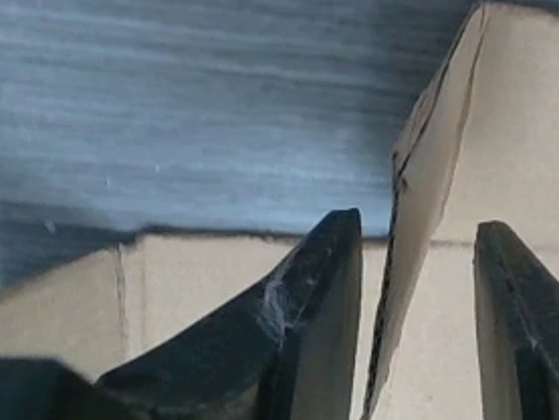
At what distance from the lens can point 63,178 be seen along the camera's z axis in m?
0.173

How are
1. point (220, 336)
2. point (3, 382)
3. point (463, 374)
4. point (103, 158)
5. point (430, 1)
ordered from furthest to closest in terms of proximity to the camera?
point (463, 374) → point (103, 158) → point (430, 1) → point (220, 336) → point (3, 382)

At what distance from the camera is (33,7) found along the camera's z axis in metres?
0.152

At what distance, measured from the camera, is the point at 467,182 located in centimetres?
17.2

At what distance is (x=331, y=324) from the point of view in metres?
0.106

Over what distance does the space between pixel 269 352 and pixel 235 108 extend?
85mm

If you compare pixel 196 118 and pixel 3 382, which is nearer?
pixel 3 382

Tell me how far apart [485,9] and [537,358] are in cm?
9.0

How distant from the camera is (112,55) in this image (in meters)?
0.157

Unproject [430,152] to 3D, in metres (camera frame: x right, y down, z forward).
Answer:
(0.032, -0.012, 0.164)

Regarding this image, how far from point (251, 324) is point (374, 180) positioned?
8.3cm

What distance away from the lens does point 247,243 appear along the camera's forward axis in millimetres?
183

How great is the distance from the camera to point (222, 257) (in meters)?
0.185

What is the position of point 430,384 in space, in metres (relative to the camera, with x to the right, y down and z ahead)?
(0.040, 0.045, 0.208)

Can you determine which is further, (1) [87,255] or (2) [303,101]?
(1) [87,255]

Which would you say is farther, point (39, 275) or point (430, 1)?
point (39, 275)

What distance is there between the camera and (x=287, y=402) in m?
0.076

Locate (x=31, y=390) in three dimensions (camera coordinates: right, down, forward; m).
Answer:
(-0.010, 0.008, 0.037)

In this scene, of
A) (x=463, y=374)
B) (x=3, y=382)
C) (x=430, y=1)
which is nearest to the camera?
(x=3, y=382)

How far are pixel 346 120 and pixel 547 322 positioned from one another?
0.083 m

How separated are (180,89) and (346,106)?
33 mm

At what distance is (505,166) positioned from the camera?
0.170 meters

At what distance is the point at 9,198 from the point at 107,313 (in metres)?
0.033
